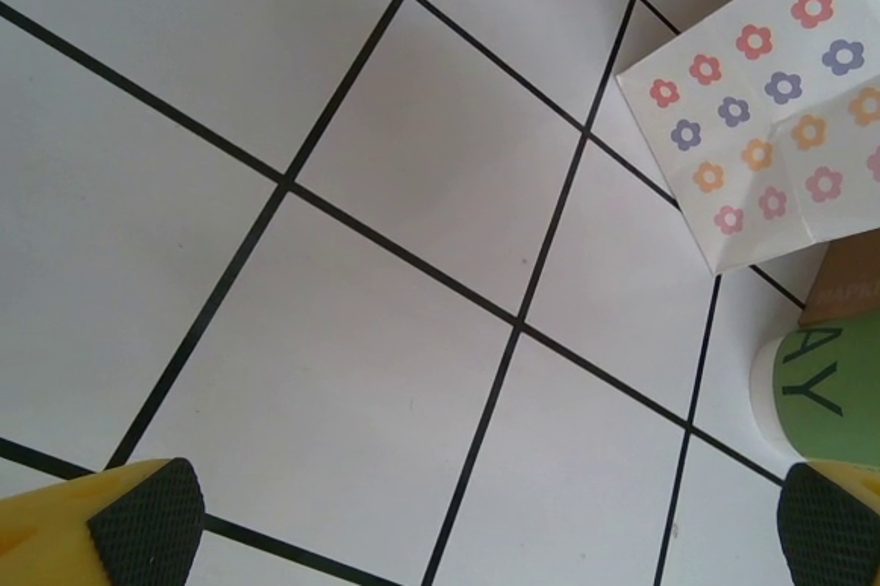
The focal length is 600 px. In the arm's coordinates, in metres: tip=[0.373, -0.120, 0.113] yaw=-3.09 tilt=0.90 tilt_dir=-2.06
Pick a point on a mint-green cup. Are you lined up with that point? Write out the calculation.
Mint-green cup: at (864, 389)
Where the gripper would land if lowered straight down: (296, 465)
Gap right in the picture: about 0.212 m
Gap up in the picture: about 0.027 m
Picture right, in the arm's axes = (cos(yaw), sin(yaw)) = (cos(-3.09), sin(-3.09)) = (-0.999, -0.052)
Picture up, in the arm's axes = (-sin(yaw), cos(yaw)) = (0.052, -0.999)
Move = gap right * picture right + gap up * picture up = 0.212 * (-0.999, -0.052) + 0.027 * (0.052, -0.999) = (-0.210, -0.038) m
Target = tip + move = (0.373, -0.120) + (-0.210, -0.038) = (0.163, -0.158) m
Distance to move = sqrt((-0.210)^2 + (-0.038)^2) = 0.213 m
Lined up (within 0.02 m)? 0.213 >= 0.02, so no
